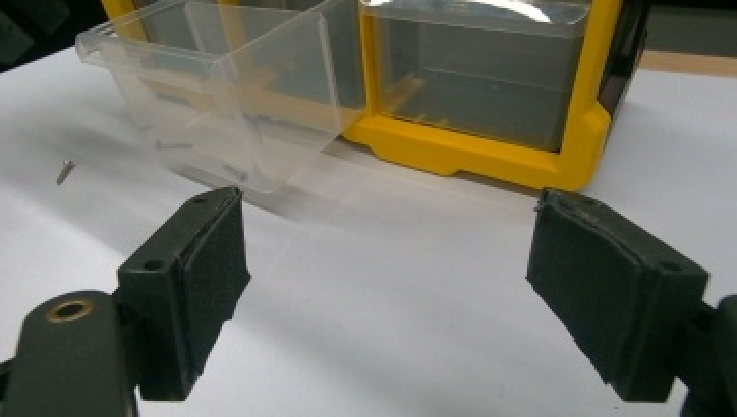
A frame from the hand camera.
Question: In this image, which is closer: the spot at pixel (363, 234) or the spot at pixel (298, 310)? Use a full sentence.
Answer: For the spot at pixel (363, 234) versus the spot at pixel (298, 310), closer to the camera is the spot at pixel (298, 310).

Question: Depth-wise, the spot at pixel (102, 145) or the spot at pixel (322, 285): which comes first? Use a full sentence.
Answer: Of the two, the spot at pixel (102, 145) and the spot at pixel (322, 285), the one nearest the camera is the spot at pixel (322, 285).

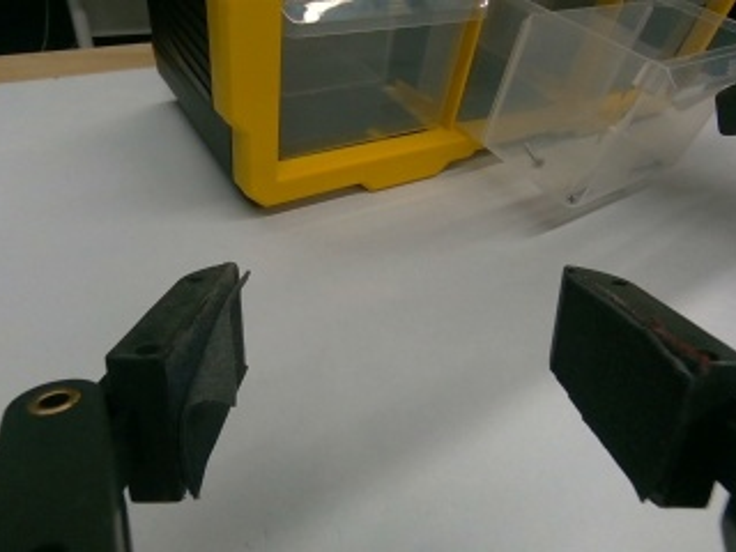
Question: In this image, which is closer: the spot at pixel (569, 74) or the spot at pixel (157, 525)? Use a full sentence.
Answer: For the spot at pixel (569, 74) versus the spot at pixel (157, 525), closer to the camera is the spot at pixel (157, 525).

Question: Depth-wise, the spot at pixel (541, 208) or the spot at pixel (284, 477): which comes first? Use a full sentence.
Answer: Of the two, the spot at pixel (541, 208) and the spot at pixel (284, 477), the one nearest the camera is the spot at pixel (284, 477).

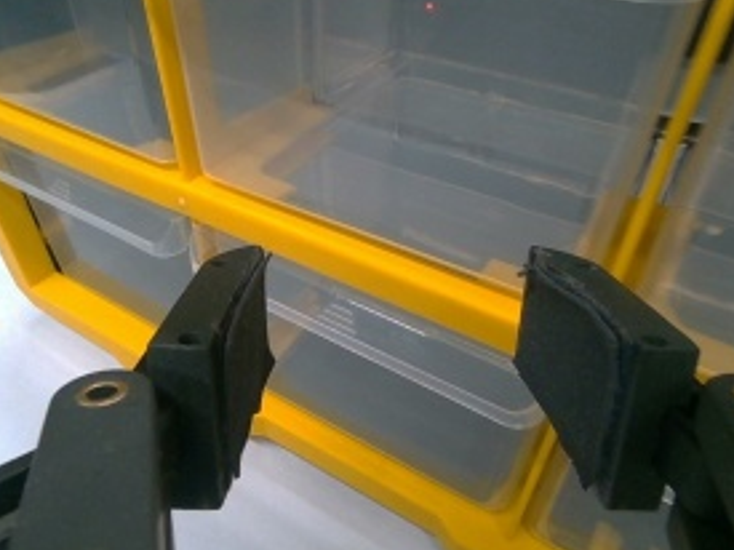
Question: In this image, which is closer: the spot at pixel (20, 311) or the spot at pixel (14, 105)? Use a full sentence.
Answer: For the spot at pixel (20, 311) versus the spot at pixel (14, 105), closer to the camera is the spot at pixel (14, 105).

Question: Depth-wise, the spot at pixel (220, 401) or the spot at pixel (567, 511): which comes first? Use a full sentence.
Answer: Of the two, the spot at pixel (220, 401) and the spot at pixel (567, 511), the one nearest the camera is the spot at pixel (220, 401).

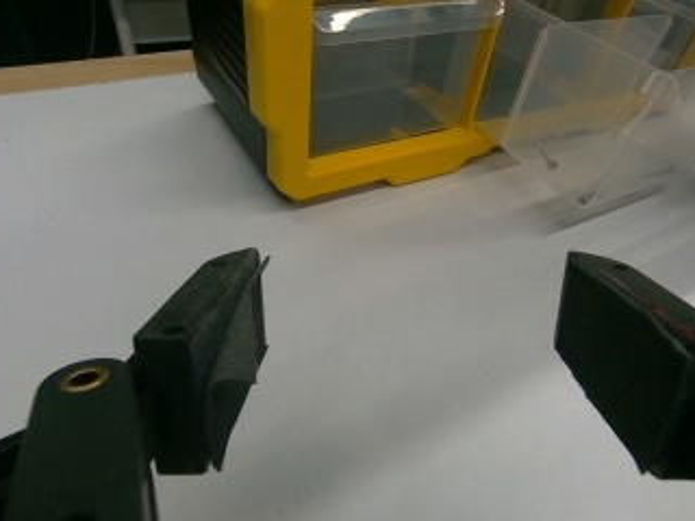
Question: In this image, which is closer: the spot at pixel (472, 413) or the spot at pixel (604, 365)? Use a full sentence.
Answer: For the spot at pixel (472, 413) versus the spot at pixel (604, 365), closer to the camera is the spot at pixel (604, 365).

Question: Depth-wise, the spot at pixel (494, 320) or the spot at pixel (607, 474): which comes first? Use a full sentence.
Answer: Of the two, the spot at pixel (494, 320) and the spot at pixel (607, 474), the one nearest the camera is the spot at pixel (607, 474).

